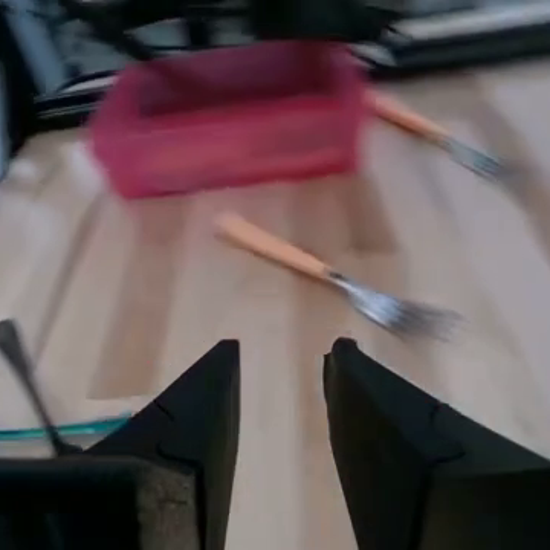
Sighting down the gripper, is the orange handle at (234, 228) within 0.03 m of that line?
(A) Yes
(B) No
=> B
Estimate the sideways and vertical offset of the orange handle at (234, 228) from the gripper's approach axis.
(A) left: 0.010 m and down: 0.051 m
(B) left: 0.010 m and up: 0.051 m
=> A
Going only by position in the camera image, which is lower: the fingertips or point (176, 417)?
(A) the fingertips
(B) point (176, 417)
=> B
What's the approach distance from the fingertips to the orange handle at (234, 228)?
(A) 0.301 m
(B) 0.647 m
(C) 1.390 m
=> A
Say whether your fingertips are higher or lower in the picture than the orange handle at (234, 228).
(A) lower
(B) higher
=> A
